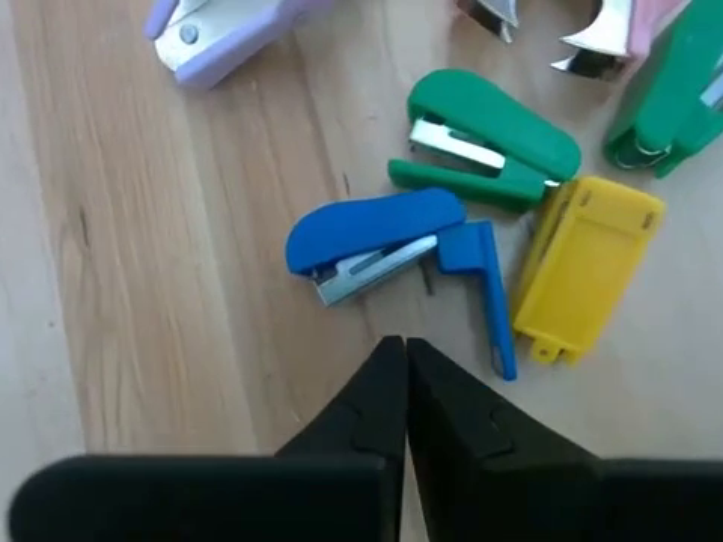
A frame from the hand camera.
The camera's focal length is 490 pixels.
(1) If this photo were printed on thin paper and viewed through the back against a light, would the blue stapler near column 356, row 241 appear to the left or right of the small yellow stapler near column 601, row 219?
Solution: Right.
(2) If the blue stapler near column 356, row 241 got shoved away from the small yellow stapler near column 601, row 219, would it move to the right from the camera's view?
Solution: No.
